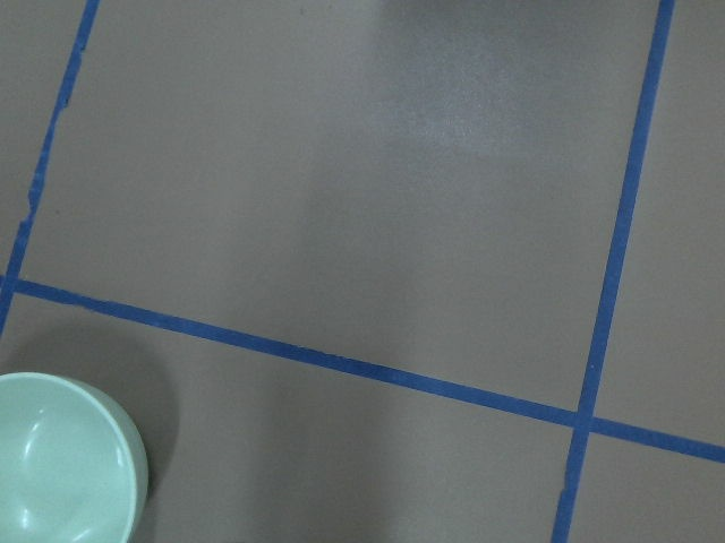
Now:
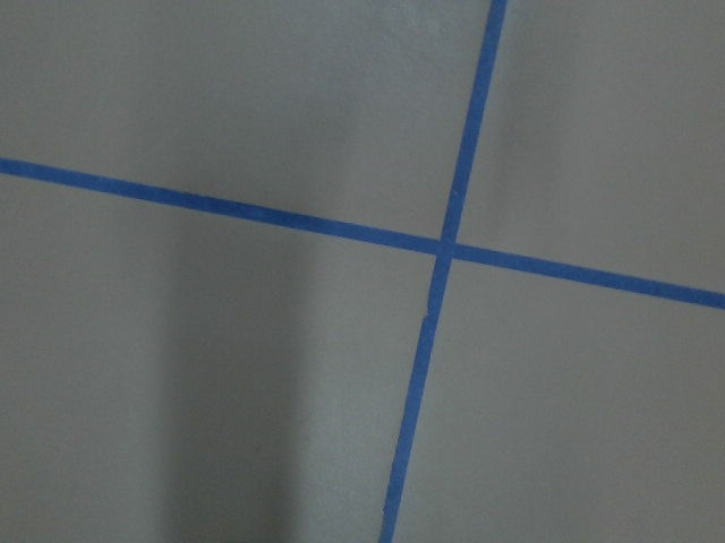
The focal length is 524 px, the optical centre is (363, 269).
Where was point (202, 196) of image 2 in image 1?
[347, 359]
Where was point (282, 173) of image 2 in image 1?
[423, 341]
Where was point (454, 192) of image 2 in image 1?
[590, 366]
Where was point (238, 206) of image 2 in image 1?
[380, 370]
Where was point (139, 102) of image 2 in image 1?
[296, 271]
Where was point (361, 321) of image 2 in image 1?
[497, 491]
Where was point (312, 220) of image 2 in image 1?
[450, 386]
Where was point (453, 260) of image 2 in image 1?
[593, 434]
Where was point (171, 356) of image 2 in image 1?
[307, 516]
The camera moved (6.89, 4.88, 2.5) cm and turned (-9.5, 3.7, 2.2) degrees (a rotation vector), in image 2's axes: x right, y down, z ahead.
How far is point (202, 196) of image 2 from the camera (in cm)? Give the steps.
Same point in image 1: (347, 359)
Lens distortion: small
With the camera's turn undone = (347, 359) rotated by (9.5, -3.7, -2.2) degrees = (315, 273)
Disparity in x = 315 − 202 = 113 px
Pixels from centre = 315 − 363 = -48 px
Depth = (focal length × move right − pixels from centre × move ahead) ÷ disparity = (524 × 6.89 − (-48) × 2.5) ÷ 113 = (3610.36 − (-120)) ÷ 113 = 3730.36 ÷ 113 = 33.0 cm
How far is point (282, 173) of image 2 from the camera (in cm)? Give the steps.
Same point in image 1: (423, 341)
Lens distortion: small
With the camera's turn undone = (423, 341) rotated by (9.5, -3.7, -2.2) degrees = (390, 252)
Disparity in x = 390 − 282 = 108 px
Pixels from centre = 390 − 363 = 27 px
Depth = (focal length × move right − pixels from centre × move ahead) ÷ disparity = (524 × 6.89 − 27 × 2.5) ÷ 108 = (3610.36 − 67.5) ÷ 108 = 3542.86 ÷ 108 = 32.8 cm
